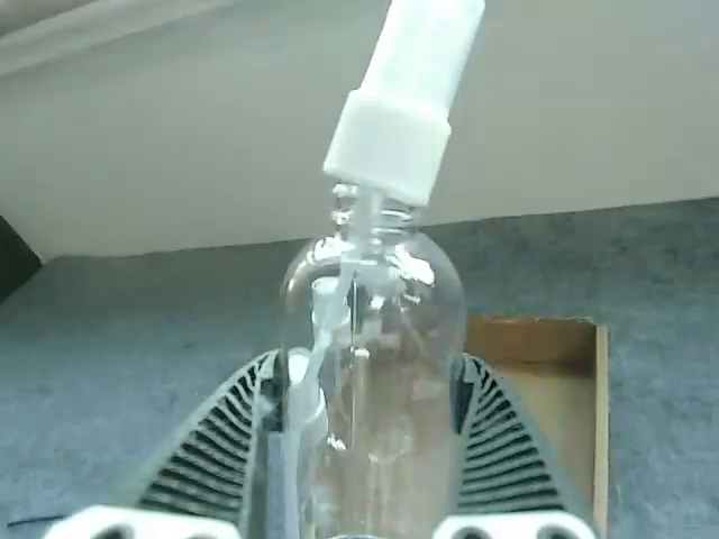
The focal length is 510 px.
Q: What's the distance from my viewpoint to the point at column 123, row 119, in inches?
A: 19.7 inches
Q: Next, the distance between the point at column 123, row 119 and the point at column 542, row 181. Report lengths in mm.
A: 402 millimeters
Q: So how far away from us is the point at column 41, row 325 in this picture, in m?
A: 0.573 meters
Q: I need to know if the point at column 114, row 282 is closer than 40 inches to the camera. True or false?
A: true
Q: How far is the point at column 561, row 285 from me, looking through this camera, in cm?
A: 38.2 centimeters
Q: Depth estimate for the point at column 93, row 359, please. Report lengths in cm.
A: 49.1 centimeters
